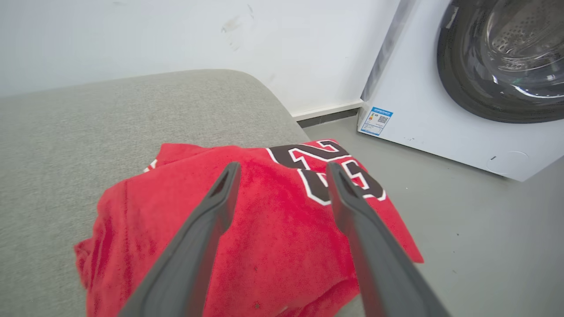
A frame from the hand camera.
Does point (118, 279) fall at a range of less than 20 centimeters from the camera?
Yep.
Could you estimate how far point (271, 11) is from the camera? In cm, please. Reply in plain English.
The depth of point (271, 11) is 49.4 centimeters.
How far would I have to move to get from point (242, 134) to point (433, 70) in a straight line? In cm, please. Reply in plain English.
Taking depth into account, point (242, 134) and point (433, 70) are 62.3 centimeters apart.
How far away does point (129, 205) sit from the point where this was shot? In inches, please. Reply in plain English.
The estimated depth of point (129, 205) from the camera is 5.8 inches.
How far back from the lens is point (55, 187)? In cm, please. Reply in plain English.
Point (55, 187) has a depth from the camera of 17.6 centimeters.
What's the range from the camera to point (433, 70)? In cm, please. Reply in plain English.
The camera is separated from point (433, 70) by 59.8 centimeters.
